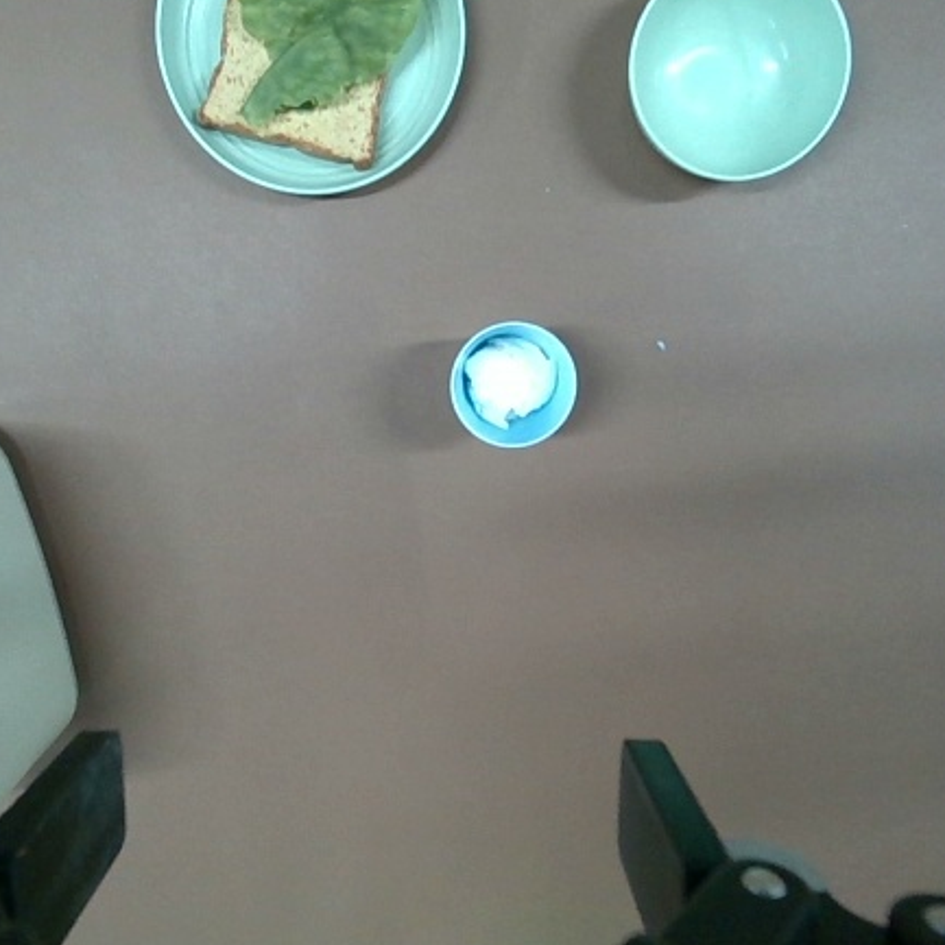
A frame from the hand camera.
Vertical direction from the gripper axis to the paler blue cup at x=516, y=385 in wrist view: up
required lateral move for the paler blue cup at x=516, y=385: right
depth at the paler blue cup at x=516, y=385 (cm): 56
